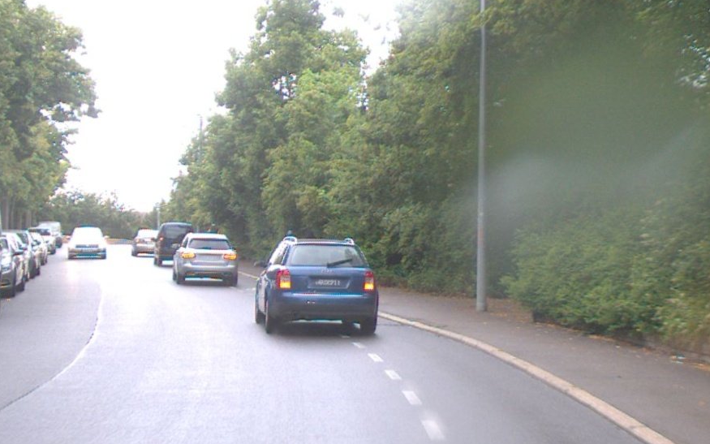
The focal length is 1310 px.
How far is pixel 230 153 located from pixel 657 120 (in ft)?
113

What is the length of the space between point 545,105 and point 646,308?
13030 millimetres

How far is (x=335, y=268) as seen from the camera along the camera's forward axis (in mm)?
19503

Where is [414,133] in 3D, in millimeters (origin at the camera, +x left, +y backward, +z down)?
(-1630, -36043, -2309)

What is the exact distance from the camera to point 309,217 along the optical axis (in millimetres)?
44204

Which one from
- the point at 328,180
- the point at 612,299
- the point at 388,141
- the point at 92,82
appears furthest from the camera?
the point at 92,82

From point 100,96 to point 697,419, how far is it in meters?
43.6

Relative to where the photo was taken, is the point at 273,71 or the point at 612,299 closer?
the point at 612,299

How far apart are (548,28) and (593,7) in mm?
2164

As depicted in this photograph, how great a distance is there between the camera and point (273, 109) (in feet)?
168

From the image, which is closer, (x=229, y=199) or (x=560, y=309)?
(x=560, y=309)

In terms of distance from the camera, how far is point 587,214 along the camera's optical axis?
21405 millimetres

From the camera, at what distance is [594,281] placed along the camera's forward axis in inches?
732

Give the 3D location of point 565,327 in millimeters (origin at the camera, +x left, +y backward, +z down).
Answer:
(-3370, -20762, 1604)

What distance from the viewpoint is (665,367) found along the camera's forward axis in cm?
1444

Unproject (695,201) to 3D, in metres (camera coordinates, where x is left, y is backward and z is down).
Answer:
(-4.16, -15.76, -0.24)

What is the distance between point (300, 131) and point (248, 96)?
784 cm

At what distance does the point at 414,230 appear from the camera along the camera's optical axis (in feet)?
115

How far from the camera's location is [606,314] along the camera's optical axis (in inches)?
723

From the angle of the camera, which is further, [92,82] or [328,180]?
[92,82]

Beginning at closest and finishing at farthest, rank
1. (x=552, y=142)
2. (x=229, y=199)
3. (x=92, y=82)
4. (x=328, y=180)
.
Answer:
(x=552, y=142) → (x=328, y=180) → (x=92, y=82) → (x=229, y=199)

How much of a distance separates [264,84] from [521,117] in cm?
2617

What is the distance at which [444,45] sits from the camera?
27739 millimetres
